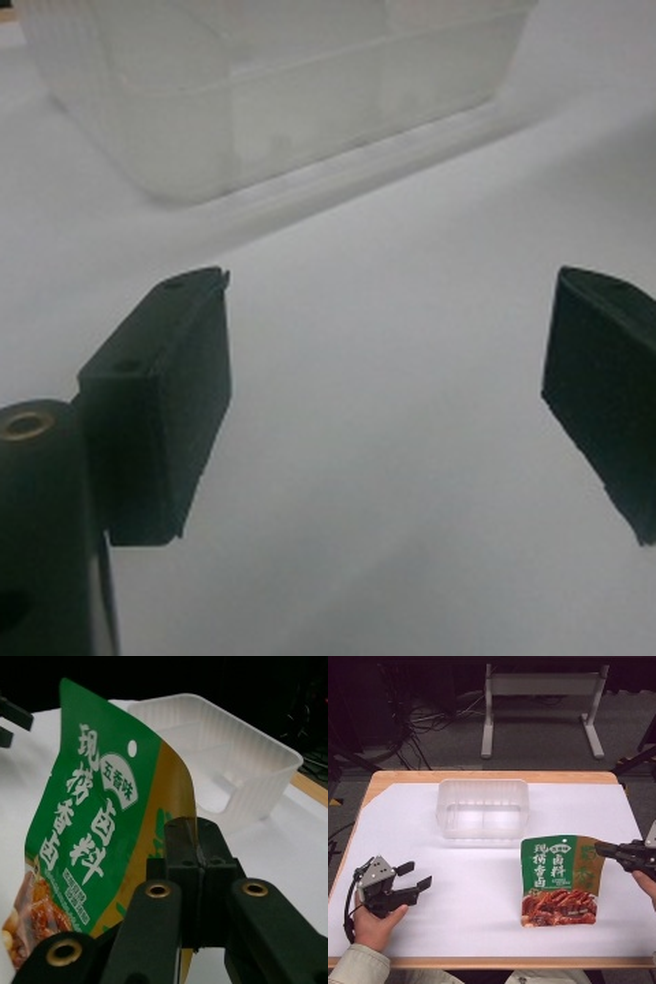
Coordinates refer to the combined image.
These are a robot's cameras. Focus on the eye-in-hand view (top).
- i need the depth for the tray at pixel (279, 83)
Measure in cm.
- Around 22.7 centimetres.
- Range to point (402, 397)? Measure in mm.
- Around 187 millimetres.
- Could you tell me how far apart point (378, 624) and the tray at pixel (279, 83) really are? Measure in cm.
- Around 18.8 centimetres.
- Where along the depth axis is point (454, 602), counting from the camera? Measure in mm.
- Around 144 millimetres.
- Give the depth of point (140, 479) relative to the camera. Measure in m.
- Around 0.076 metres.
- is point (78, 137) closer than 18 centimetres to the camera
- No.
